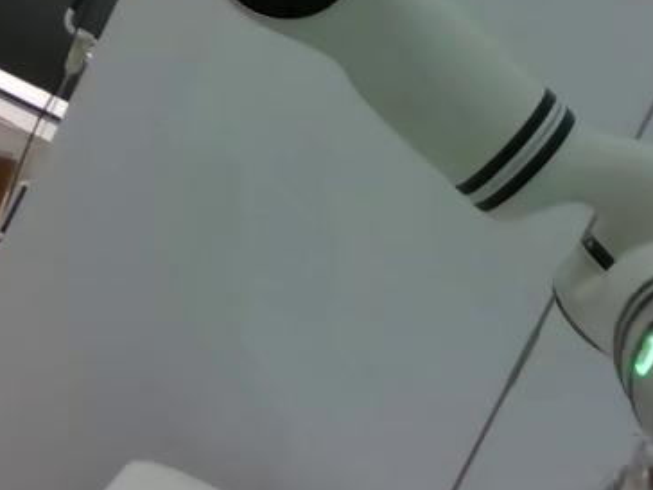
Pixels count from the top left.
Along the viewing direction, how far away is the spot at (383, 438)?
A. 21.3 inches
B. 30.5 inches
B. 30.5 inches
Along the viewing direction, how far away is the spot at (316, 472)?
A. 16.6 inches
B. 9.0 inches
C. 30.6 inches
C. 30.6 inches
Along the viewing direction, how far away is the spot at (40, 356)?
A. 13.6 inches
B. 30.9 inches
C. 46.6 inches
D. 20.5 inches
B. 30.9 inches
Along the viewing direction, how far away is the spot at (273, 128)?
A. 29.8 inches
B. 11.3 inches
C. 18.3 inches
A. 29.8 inches
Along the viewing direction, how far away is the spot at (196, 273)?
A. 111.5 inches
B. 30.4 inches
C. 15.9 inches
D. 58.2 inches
B. 30.4 inches
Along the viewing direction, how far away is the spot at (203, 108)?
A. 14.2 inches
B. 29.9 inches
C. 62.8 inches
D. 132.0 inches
B. 29.9 inches
